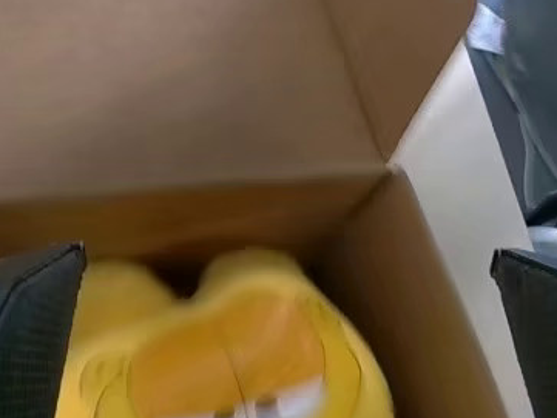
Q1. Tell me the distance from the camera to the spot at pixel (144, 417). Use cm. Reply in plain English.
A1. It's 15.8cm away.

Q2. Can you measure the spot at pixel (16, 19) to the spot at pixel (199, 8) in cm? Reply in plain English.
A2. My estimate is 6.6cm.

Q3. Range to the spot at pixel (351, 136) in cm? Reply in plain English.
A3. Somewhere near 21.3cm.

